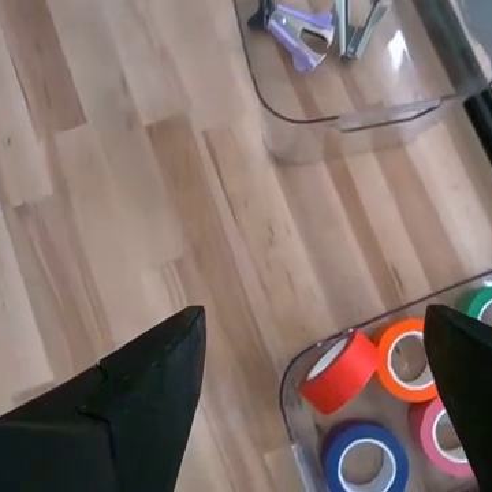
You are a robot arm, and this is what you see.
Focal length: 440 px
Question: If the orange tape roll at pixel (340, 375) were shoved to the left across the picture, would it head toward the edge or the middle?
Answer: the middle

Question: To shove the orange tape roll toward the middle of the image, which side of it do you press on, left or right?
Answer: right

